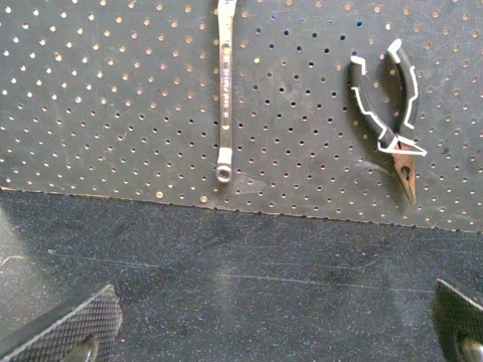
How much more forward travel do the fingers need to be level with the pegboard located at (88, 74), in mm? The pegboard located at (88, 74): 255 mm.
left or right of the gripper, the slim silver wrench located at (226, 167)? Should be left.
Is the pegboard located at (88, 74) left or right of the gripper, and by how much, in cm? Maybe 19.6 cm left.
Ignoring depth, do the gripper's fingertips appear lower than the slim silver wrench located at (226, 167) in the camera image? Yes.
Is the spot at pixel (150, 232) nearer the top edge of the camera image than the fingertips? Yes.
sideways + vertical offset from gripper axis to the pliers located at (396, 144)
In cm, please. You'd move 11.2 cm right and 3.6 cm down.
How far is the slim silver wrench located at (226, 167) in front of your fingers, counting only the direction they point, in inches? Looks like 9.3 in.
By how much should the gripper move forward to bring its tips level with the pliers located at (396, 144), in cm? 24.1 cm from the fingertips.
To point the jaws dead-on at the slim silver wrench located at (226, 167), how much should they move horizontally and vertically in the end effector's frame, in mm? Go 58 mm left and 64 mm down.
